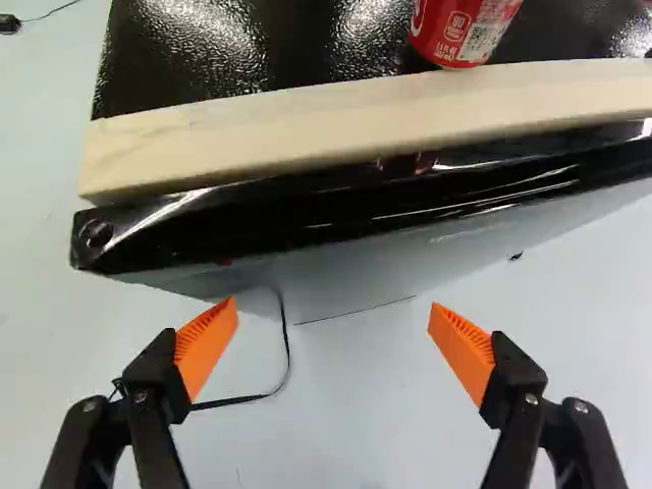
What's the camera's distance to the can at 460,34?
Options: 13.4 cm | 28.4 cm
13.4 cm
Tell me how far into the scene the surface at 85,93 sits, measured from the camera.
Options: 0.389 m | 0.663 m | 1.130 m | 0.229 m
1.130 m
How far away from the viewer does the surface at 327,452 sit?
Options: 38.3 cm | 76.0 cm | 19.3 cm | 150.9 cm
76.0 cm
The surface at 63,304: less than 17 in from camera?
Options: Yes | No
No
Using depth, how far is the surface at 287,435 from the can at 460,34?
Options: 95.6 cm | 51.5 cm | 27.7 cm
95.6 cm
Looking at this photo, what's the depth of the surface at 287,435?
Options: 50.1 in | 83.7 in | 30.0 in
30.0 in
